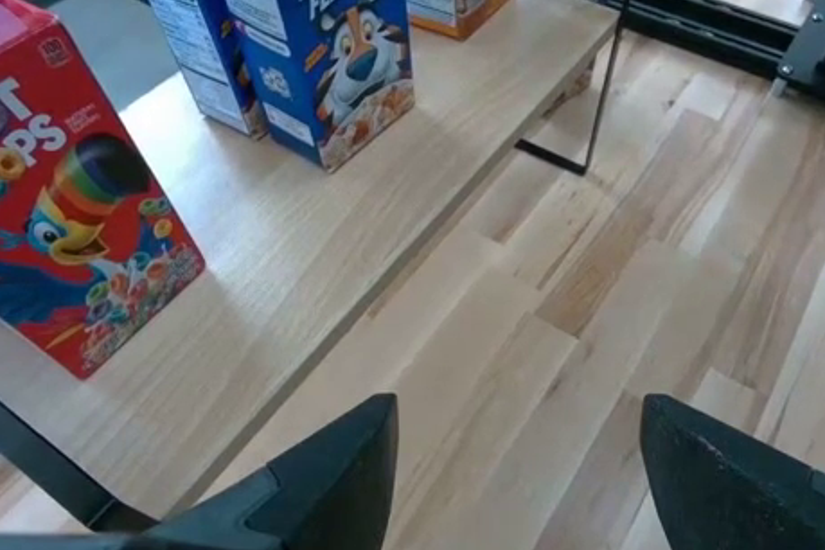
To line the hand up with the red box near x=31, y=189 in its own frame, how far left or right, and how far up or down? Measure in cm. Left 15.4 cm, then up 3.2 cm
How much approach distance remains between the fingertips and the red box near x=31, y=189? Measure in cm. Around 9.2 cm
